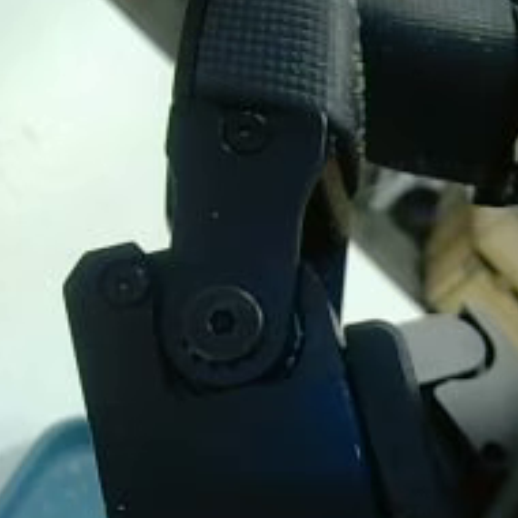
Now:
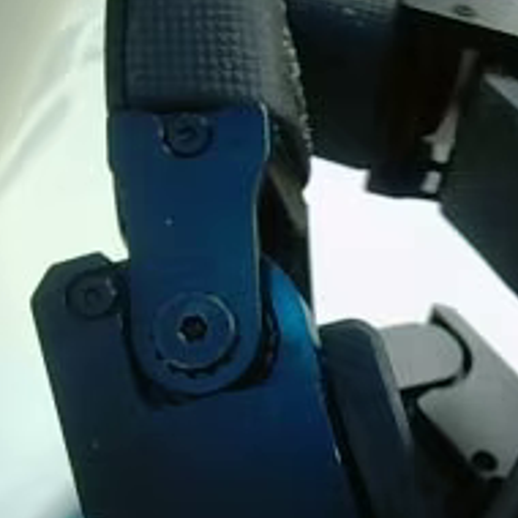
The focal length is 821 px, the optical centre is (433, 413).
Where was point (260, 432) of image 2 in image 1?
moved
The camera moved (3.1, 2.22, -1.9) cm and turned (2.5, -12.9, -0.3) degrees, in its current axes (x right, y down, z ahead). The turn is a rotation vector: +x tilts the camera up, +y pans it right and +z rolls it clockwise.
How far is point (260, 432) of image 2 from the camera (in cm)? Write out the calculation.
Same point in image 1: it moved, so can't triangulate
Estimated depth ≈ 7.1 cm
